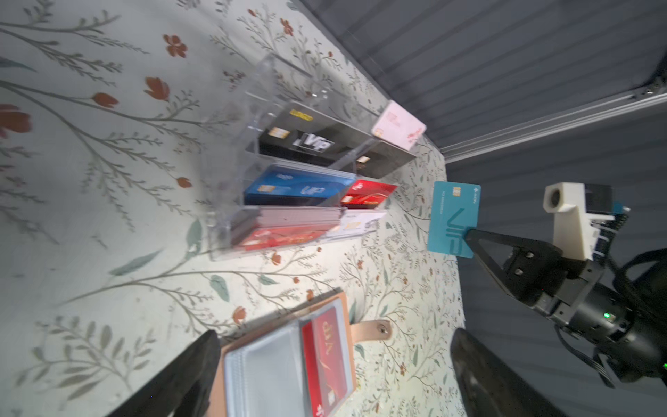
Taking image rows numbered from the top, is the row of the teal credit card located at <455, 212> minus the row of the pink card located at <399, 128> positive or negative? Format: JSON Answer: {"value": "positive"}
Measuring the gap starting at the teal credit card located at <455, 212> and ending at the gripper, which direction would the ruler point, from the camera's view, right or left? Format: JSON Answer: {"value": "left"}
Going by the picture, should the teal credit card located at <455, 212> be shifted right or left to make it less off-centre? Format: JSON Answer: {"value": "left"}
